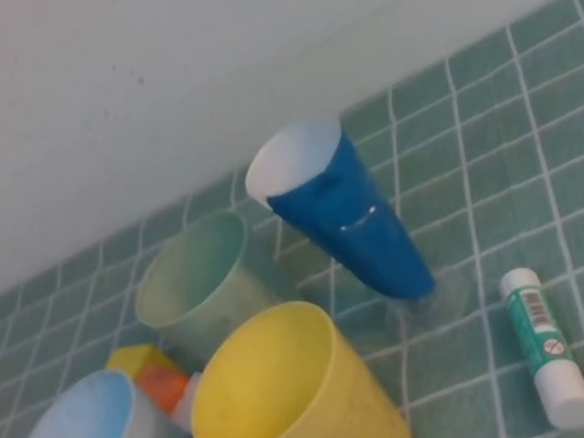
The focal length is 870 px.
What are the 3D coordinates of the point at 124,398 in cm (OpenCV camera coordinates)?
(-8.7, 9.4, 46.9)

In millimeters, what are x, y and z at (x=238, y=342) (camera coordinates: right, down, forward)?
(-25, 59, 422)

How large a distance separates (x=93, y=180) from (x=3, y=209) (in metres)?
0.09

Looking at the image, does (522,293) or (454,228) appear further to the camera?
(454,228)

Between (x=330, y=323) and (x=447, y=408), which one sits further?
(x=447, y=408)

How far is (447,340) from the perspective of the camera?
45.7cm

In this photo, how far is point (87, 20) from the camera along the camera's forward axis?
2.117 feet

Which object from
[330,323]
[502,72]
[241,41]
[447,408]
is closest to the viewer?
[330,323]

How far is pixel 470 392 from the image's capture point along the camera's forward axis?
426 mm

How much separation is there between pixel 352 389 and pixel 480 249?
0.477 feet

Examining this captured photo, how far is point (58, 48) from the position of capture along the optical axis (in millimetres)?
663

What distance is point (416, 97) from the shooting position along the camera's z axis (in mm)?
628

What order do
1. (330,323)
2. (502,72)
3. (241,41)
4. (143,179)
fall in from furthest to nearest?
(143,179) > (241,41) > (502,72) > (330,323)

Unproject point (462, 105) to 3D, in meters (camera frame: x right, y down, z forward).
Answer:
(0.116, -0.078, 0.587)

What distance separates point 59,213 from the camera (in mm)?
779

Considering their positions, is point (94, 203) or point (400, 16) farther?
point (94, 203)

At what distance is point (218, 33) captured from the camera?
2.120 feet

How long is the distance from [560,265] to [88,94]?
40.5 cm

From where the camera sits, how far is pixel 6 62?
2.216 ft

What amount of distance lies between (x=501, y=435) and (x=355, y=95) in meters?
0.34

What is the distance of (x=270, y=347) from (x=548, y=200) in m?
0.18

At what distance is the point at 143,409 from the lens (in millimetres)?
446

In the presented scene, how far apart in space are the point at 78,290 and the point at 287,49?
27.5cm
